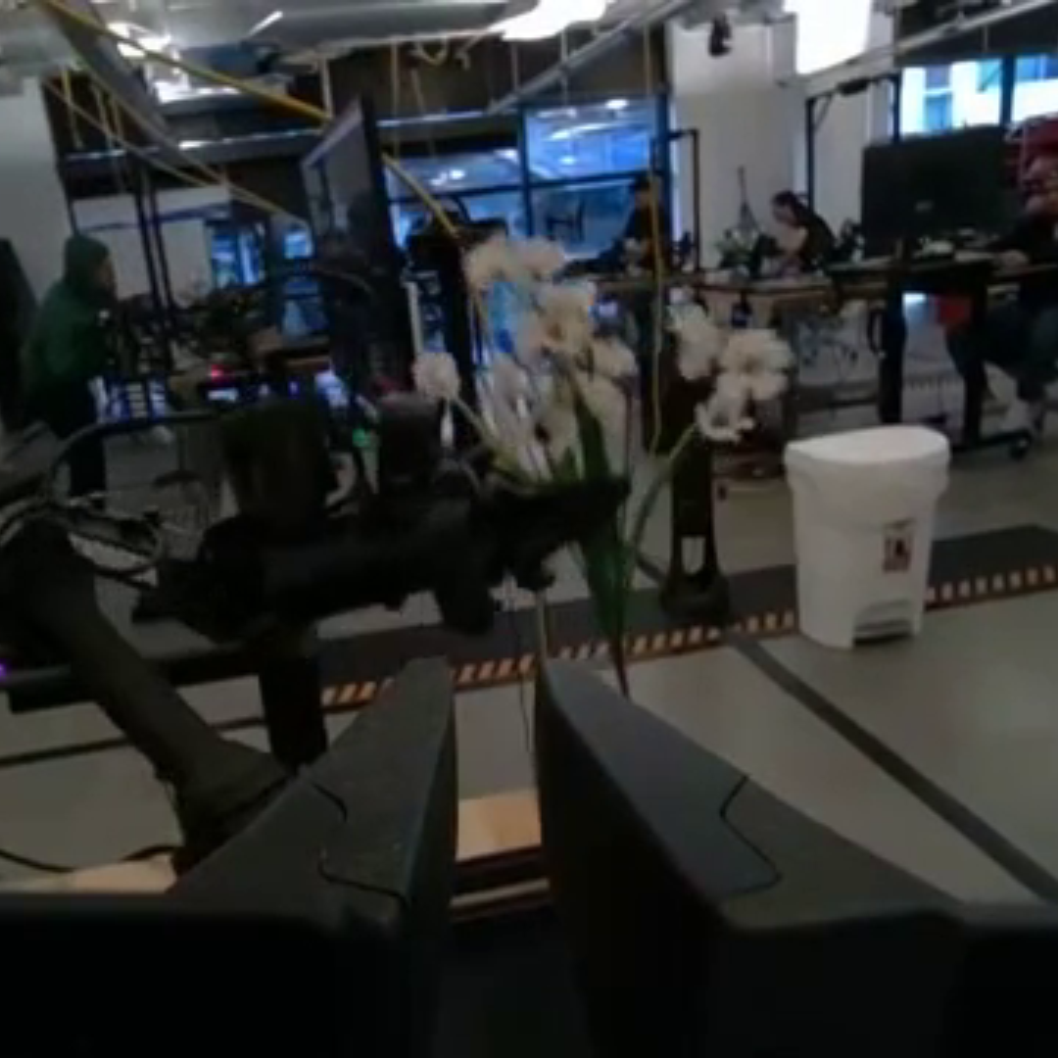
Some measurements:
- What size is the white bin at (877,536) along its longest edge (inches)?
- close to 25 in
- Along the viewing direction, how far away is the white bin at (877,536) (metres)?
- About 2.77 m from the camera.
